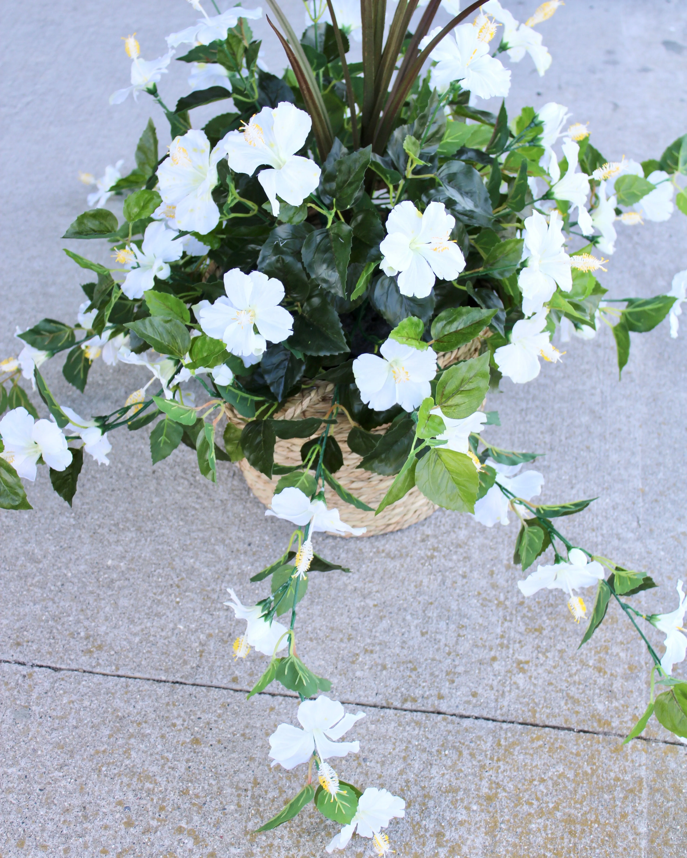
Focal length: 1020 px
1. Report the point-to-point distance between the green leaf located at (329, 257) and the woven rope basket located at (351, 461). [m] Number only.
0.31
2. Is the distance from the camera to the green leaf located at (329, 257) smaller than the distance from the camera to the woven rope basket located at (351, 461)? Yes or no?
yes
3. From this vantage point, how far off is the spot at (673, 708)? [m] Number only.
1.06
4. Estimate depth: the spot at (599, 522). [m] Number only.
1.55
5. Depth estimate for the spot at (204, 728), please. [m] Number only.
1.36
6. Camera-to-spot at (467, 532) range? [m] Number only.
1.54
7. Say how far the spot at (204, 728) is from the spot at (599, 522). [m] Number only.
0.66
